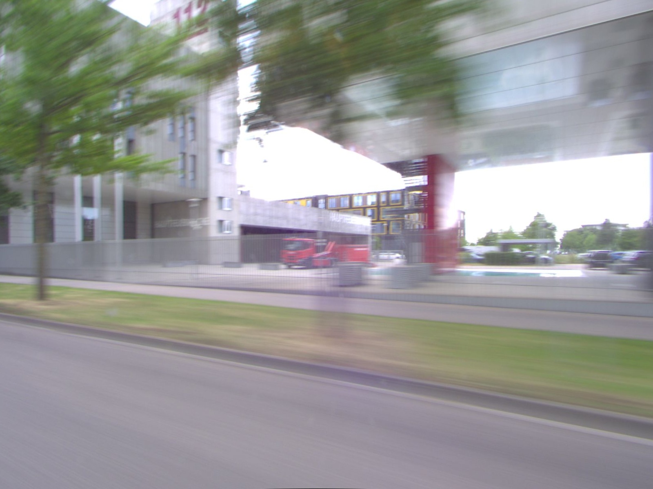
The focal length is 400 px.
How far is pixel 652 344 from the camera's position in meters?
7.00

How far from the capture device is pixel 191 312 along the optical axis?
10.2 m

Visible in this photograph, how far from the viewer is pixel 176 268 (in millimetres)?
18599

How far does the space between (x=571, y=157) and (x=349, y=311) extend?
21.1m

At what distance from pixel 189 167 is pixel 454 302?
34.6 meters

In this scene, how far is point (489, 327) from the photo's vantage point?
8683 mm

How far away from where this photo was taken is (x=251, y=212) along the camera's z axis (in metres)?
48.8

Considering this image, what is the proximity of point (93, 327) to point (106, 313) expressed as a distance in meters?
1.34

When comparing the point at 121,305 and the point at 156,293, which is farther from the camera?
the point at 156,293

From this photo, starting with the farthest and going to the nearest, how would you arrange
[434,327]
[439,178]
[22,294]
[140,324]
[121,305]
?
[439,178] → [22,294] → [121,305] → [434,327] → [140,324]

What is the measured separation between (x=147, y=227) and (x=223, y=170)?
11578 millimetres

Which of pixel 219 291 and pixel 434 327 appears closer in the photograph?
pixel 434 327

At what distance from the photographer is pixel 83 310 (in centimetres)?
995

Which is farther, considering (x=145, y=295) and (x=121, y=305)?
(x=145, y=295)

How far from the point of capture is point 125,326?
758cm

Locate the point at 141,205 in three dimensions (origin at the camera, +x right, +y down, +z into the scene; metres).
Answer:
(-21.57, -4.41, 46.12)

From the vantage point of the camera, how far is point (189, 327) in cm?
752

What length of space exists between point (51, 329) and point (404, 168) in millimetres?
24238

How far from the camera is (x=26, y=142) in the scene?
11414mm

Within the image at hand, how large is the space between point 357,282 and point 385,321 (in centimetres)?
708

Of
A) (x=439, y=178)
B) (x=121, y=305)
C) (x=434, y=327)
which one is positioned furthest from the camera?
(x=439, y=178)

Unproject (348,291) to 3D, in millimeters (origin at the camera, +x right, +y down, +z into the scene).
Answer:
(772, 1632, 14433)

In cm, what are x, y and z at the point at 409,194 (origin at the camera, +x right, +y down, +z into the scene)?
(552, -320, 2696)
